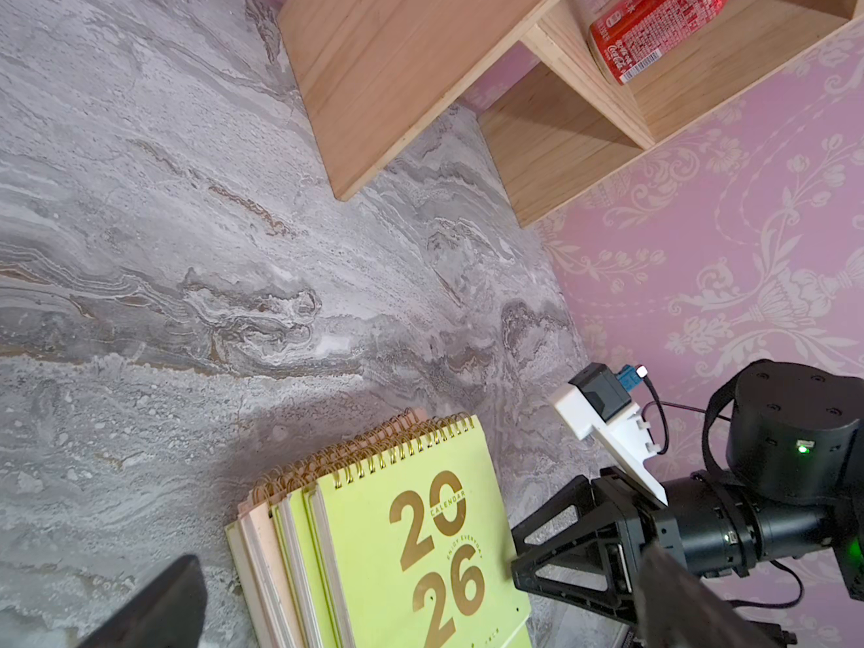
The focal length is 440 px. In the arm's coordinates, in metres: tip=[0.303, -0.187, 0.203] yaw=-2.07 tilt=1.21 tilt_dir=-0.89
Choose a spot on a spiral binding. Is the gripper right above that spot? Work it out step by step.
Spiral binding: at (396, 450)
Spot straight below the gripper: (140, 603)
Error right in the image ≈ 0.097 m
Error up in the image ≈ 0.075 m
Image right, in the arm's axes = (cos(yaw), sin(yaw)) = (cos(-2.07), sin(-2.07)) = (-0.479, -0.878)
Image up, in the arm's axes = (-sin(yaw), cos(yaw)) = (0.878, -0.479)
Move = error right × image right + error up × image up = 0.097 × (-0.479, -0.878) + 0.075 × (0.878, -0.479) = (0.019, -0.121) m
New position = tip + move = (0.303, -0.187) + (0.019, -0.121) = (0.322, -0.308) m
Length of the move = √(0.019² + (-0.121)²) = 0.122 m
Lined up (within 0.02 m)? 0.122 ≥ 0.02, so no
